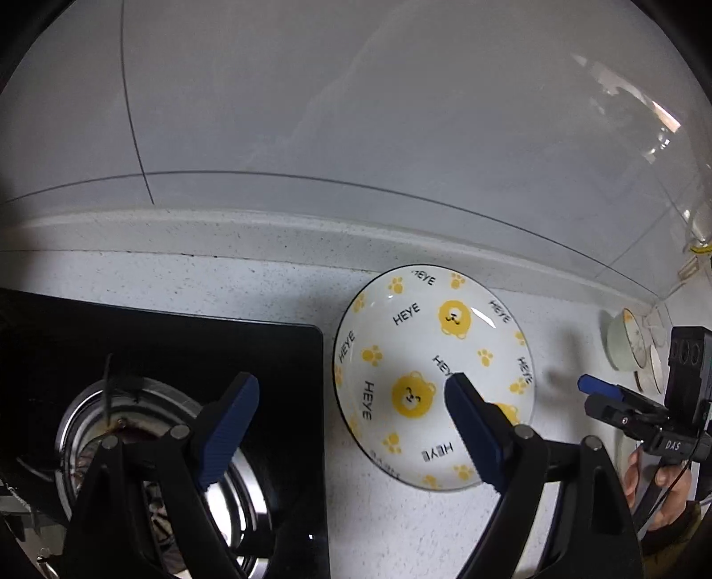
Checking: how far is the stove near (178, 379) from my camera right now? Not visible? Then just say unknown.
About 0.162 metres from the camera.
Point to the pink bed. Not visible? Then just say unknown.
unknown
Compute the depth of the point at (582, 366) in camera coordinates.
0.263 metres.
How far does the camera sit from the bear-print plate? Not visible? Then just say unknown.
That's 0.214 metres.
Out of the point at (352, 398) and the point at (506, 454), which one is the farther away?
The point at (352, 398) is deeper.
